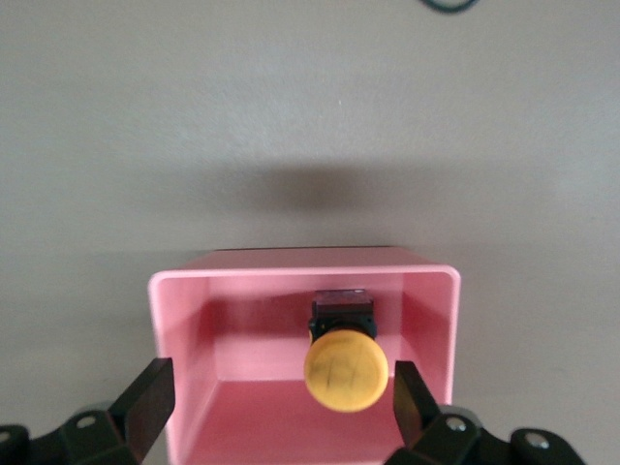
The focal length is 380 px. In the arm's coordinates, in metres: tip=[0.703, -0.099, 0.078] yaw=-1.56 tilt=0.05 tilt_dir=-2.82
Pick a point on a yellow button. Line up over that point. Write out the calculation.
Yellow button: pixel (347, 370)
Going straight down, the gripper lands at: (293, 301)
Error right in the picture ≈ 0.027 m
Error up in the picture ≈ -0.003 m
Picture right, in the arm's axes = (cos(yaw), sin(yaw)) = (cos(-1.56), sin(-1.56)) = (0.011, -1.000)
Picture up, in the arm's axes = (-sin(yaw), cos(yaw)) = (1.000, 0.011)
Move = error right · picture right + error up · picture up = 0.027 · (0.011, -1.000) + (-0.003) · (1.000, 0.011) = (-0.003, -0.027) m
Goal = tip + move = (0.703, -0.099) + (-0.003, -0.027) = (0.700, -0.126) m
Length of the move = √((-0.003)² + (-0.027)²) = 0.027 m
Lined up before moving (within 0.02 m)? 0.027 ≥ 0.02, so no
